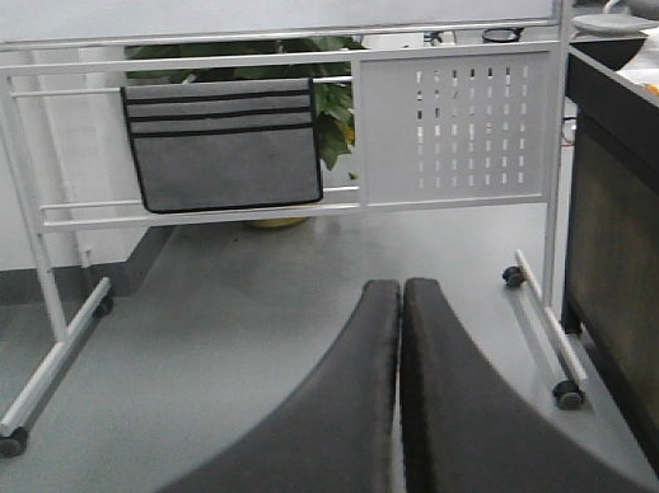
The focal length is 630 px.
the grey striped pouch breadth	0.39m
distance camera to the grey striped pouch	1.36m
